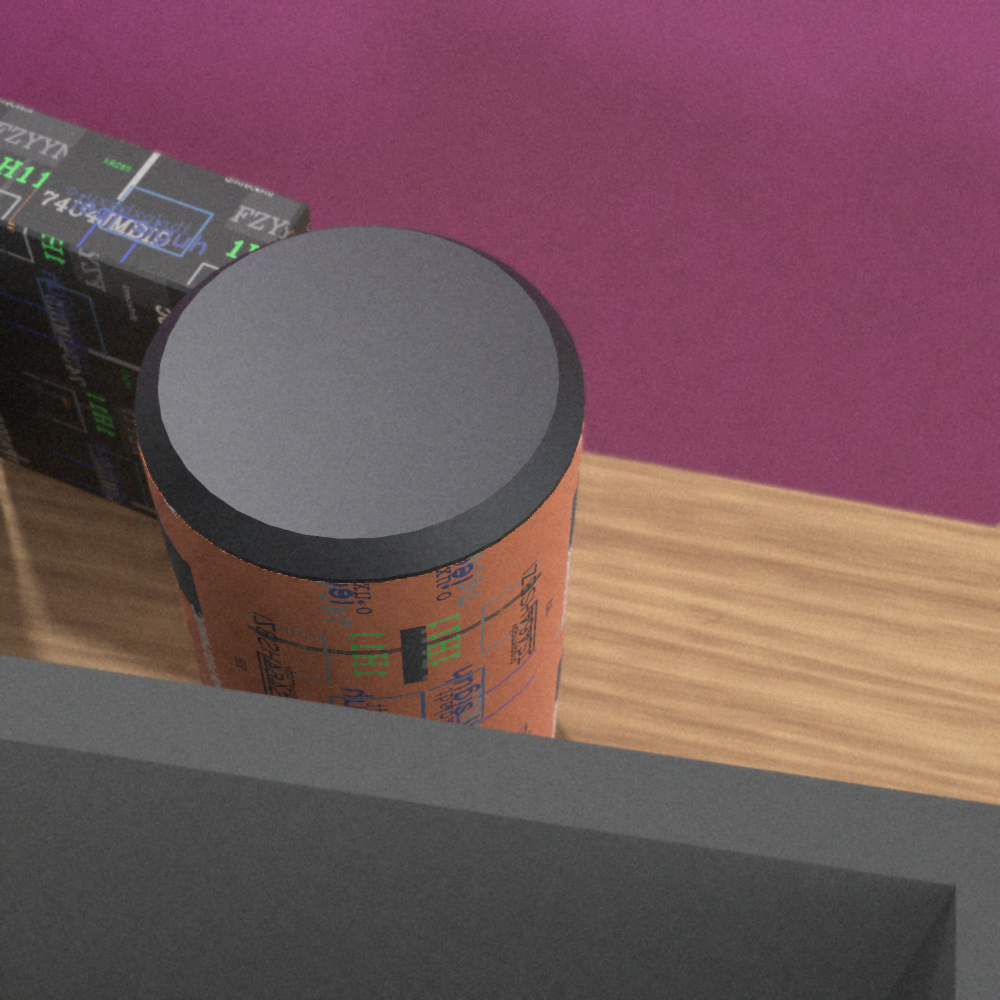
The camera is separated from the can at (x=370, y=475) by 9.2 in.
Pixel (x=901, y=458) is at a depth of 28.8 in.
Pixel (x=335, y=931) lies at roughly 7.3 in from the camera.
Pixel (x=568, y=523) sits 10.1 in from the camera.
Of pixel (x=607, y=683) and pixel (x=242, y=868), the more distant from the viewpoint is pixel (x=607, y=683).
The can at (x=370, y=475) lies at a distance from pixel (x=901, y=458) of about 21.0 in.
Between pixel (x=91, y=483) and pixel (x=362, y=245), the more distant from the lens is pixel (x=91, y=483).
